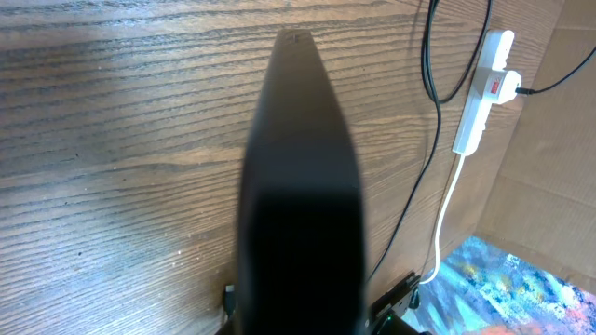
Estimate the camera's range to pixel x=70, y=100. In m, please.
0.157
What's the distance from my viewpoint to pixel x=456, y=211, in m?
0.713
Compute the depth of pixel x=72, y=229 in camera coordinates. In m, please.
0.180
